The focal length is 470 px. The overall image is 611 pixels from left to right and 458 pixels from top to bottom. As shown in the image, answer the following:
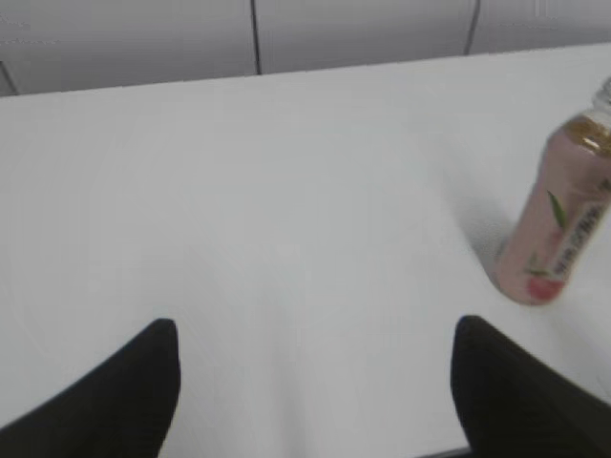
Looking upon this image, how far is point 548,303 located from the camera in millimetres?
454

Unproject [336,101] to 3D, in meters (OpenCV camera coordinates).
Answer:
(0.047, -0.170, 0.712)

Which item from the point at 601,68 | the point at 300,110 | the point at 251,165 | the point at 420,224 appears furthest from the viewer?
the point at 601,68

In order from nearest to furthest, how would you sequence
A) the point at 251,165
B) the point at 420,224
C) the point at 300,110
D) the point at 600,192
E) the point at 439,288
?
the point at 600,192
the point at 439,288
the point at 420,224
the point at 251,165
the point at 300,110

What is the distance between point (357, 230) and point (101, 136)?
373 millimetres

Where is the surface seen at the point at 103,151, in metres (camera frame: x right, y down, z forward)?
(-0.263, -0.081, 0.617)

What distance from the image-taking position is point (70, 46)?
0.735 m

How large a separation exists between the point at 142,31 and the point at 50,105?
17.9 cm

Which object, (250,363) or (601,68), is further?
(601,68)

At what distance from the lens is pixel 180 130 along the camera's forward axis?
0.654 m

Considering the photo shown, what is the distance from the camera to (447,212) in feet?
1.785

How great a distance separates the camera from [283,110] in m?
0.693

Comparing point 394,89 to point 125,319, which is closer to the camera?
point 125,319

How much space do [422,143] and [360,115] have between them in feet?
0.340

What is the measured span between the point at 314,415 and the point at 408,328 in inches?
4.64

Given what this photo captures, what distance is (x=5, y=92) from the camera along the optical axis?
2.438 ft

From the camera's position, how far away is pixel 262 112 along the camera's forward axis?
2.258ft

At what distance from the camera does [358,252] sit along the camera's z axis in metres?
0.499

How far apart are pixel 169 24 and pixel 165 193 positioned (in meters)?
0.323

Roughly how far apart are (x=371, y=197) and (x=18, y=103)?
532mm

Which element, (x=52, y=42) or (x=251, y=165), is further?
(x=52, y=42)

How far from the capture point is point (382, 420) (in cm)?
37.5

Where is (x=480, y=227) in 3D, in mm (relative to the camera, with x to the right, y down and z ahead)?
(196, 16, 527)
